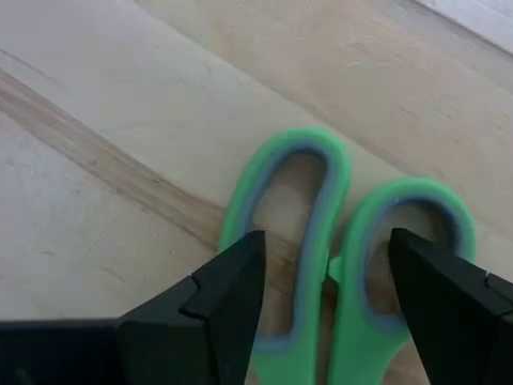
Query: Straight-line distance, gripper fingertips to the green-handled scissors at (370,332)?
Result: 1.0 inches
